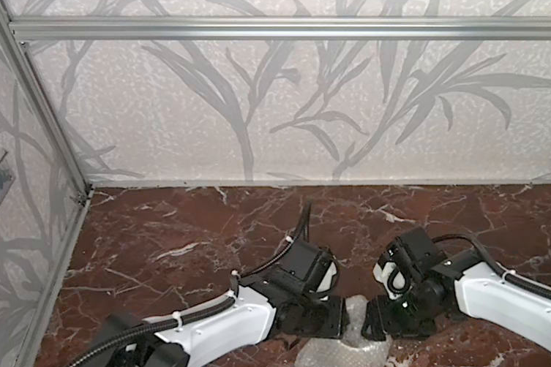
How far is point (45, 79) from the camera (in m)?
1.04
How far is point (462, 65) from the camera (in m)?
1.05
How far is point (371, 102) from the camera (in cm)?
111.2
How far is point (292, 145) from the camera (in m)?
1.19
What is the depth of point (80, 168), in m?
1.21
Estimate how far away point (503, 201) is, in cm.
120.3
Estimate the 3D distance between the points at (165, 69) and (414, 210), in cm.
59.5
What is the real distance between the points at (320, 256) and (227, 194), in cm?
51.5
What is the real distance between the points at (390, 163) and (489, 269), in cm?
61.4
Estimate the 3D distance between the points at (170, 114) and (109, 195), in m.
0.25
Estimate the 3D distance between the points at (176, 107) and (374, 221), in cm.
48.0
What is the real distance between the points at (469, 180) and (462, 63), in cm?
31.0
